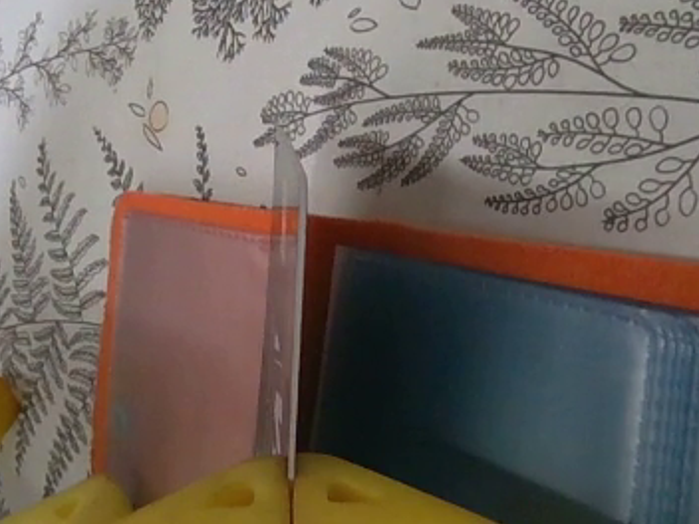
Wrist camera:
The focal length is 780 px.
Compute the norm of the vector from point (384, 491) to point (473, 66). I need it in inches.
Estimated: 2.7 inches.
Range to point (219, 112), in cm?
It's about 16.2 centimeters away.
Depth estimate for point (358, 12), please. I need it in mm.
It's roughly 138 millimeters from the lens.
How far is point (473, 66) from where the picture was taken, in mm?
It's about 122 millimeters away.
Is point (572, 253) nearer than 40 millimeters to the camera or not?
no
